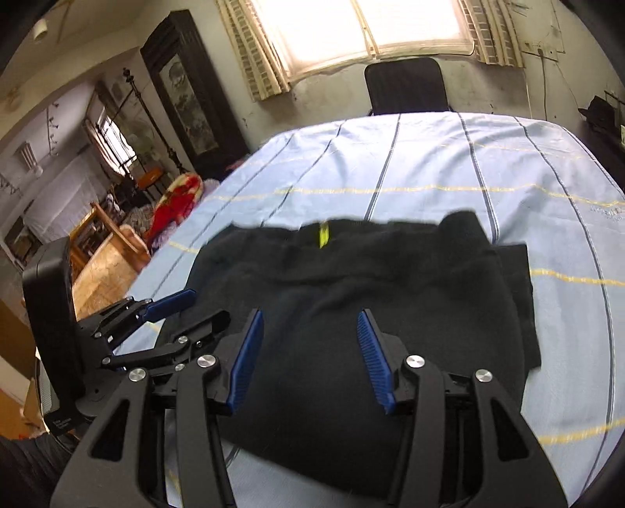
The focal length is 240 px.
The z-distance from the camera to the surface at (x=331, y=144) is 0.519 m.
The 3D distance between the surface at (x=209, y=366) and the surface at (x=331, y=144) comes to 0.544 m.
The estimated depth of the surface at (x=440, y=234) from the camera is 0.169 m.
The estimated depth of the surface at (x=209, y=366) from the camera is 0.071 m.
The distance from the camera to the surface at (x=336, y=172) is 0.414 m.
Along the camera's viewing axis, the surface at (x=438, y=163) is 0.332 m out.
The scene depth at the surface at (x=286, y=204) is 0.396 m.
